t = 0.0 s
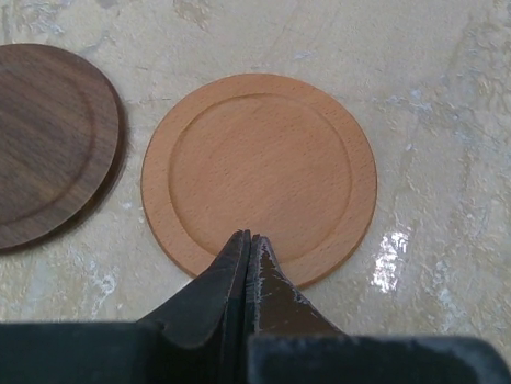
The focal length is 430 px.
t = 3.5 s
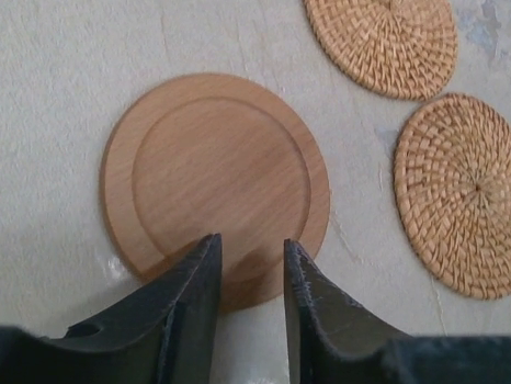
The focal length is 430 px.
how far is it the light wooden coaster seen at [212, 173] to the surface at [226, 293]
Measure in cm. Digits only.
4.5

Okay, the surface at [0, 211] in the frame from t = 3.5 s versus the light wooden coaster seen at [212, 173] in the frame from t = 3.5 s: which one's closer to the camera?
surface at [0, 211] in the frame from t = 3.5 s

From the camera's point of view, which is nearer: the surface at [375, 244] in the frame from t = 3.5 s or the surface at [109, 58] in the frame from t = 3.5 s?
surface at [109, 58] in the frame from t = 3.5 s

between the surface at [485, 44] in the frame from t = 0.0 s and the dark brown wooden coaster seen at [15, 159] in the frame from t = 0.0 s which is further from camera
surface at [485, 44] in the frame from t = 0.0 s

